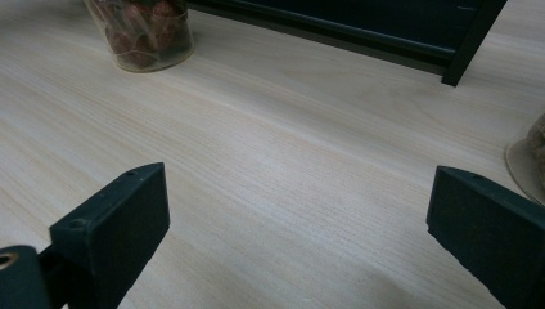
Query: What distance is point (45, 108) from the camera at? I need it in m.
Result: Around 0.185 metres.
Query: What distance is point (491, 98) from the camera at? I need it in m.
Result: Around 0.178 metres.
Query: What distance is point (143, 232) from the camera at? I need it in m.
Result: Around 0.071 metres.
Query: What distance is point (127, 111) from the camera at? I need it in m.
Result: Around 0.180 metres.
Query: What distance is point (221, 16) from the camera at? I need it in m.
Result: Around 0.270 metres.
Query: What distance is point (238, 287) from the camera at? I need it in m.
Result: Around 0.109 metres.
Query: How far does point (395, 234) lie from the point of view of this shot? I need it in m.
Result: Estimated at 0.121 metres.
